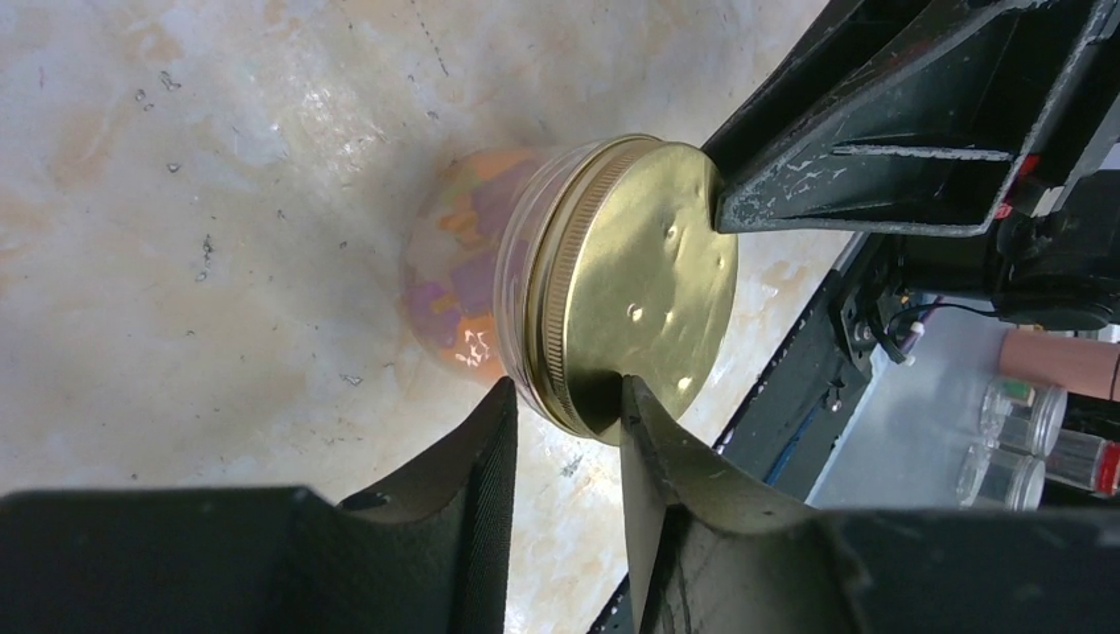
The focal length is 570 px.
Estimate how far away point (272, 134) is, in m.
0.146
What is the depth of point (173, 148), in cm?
13.3
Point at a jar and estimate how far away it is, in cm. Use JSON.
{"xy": [569, 267], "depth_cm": 12.5}
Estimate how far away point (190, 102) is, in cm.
13.3
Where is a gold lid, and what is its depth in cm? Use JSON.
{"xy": [631, 284], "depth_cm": 13.8}
